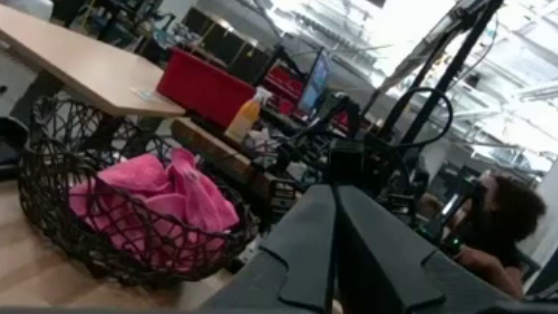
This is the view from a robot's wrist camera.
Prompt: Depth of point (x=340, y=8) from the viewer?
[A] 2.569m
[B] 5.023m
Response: [B]

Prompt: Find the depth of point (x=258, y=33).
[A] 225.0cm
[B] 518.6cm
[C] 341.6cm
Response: [B]

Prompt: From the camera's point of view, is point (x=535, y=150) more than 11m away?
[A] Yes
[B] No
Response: [B]

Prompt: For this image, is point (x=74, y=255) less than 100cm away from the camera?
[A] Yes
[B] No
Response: [A]

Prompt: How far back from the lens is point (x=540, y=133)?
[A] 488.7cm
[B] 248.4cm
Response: [A]

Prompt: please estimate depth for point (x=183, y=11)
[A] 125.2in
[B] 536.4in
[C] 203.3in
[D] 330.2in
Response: [C]

